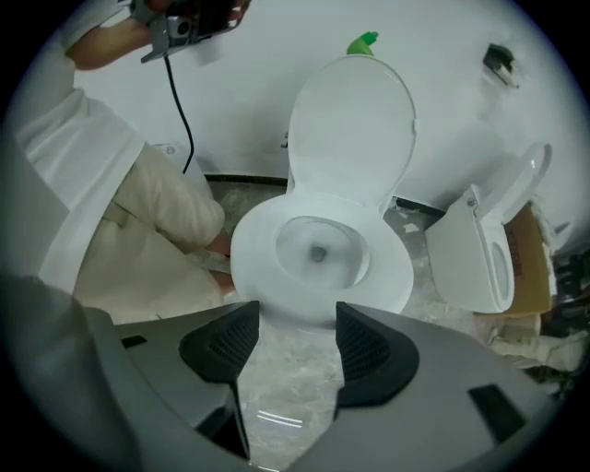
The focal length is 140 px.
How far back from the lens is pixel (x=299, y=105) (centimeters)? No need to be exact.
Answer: 28 cm
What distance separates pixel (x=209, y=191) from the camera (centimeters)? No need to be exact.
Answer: 86 cm
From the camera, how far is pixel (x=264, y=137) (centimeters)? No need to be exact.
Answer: 70 cm
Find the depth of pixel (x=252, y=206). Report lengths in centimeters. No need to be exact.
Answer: 103 cm
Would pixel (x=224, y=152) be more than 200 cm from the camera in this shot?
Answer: no
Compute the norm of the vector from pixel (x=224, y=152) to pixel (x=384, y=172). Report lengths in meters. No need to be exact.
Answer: 1.00 m
